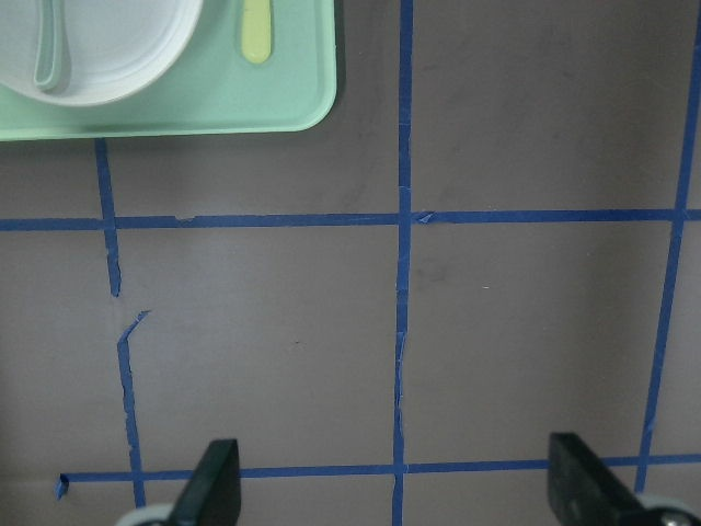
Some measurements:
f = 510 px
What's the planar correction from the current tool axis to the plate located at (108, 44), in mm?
196 mm left / 199 mm up

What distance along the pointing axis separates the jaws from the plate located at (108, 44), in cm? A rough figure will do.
24 cm

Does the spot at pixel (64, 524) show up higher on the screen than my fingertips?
no

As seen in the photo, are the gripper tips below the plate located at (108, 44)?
yes

